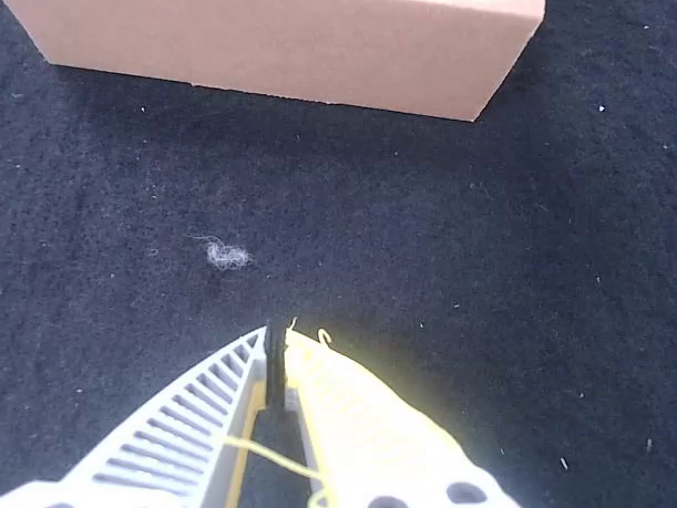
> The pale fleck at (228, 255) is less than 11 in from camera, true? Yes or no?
yes
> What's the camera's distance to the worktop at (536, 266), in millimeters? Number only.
184
